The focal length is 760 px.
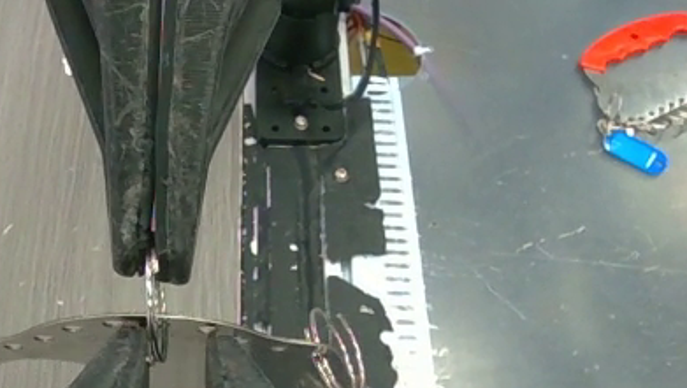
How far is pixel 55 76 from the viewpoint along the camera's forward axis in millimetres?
621

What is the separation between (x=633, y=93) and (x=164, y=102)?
2.020ft

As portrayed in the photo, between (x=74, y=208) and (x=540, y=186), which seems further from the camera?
(x=540, y=186)

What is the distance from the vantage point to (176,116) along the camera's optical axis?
0.12 metres

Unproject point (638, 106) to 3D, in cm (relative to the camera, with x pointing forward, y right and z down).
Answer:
(67.1, 22.8, -6.8)

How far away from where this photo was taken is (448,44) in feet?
2.27

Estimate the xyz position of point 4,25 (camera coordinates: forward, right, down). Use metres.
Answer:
(0.645, -0.302, -0.153)

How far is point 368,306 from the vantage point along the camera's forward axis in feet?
1.77

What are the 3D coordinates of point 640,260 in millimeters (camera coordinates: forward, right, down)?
(594, 207, 50)

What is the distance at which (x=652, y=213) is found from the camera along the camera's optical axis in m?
0.62

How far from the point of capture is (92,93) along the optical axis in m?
0.15

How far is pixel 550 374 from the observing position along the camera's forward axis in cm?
53.2

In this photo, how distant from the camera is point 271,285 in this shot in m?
0.54

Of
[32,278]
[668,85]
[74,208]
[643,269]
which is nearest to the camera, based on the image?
[32,278]

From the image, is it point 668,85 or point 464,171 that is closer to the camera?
point 464,171

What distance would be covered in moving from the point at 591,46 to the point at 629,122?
8.6 centimetres

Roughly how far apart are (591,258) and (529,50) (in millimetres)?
204

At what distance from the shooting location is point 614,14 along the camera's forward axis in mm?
735

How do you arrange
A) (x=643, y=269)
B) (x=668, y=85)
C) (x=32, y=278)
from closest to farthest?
(x=32, y=278) → (x=643, y=269) → (x=668, y=85)

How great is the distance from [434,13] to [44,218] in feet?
1.27

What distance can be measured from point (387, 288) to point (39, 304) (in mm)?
247

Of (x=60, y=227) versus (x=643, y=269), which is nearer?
(x=60, y=227)

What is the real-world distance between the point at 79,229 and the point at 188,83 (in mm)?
458
